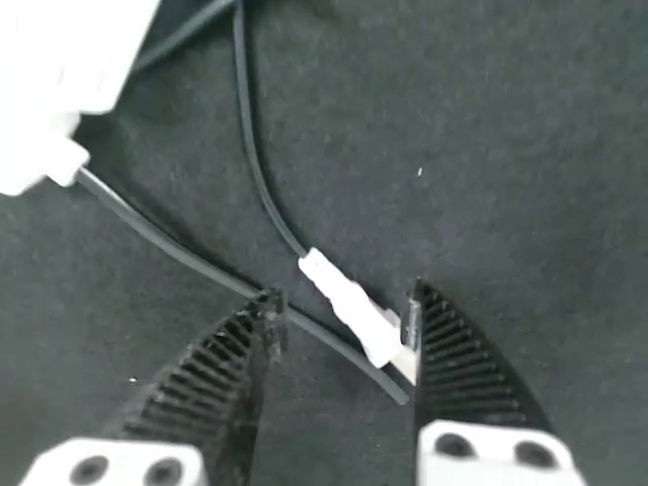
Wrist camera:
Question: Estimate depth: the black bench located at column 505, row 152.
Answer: 12.9 centimetres

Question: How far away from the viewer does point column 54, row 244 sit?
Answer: 14.8 centimetres

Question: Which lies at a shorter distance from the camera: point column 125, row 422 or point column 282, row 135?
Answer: point column 125, row 422

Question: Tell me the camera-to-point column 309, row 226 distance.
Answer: 14.1 centimetres

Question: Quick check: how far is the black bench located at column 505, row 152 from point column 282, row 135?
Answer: 6.2 centimetres

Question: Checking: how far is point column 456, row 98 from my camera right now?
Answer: 12.3 centimetres

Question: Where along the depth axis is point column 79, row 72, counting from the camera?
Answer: 11.8 centimetres

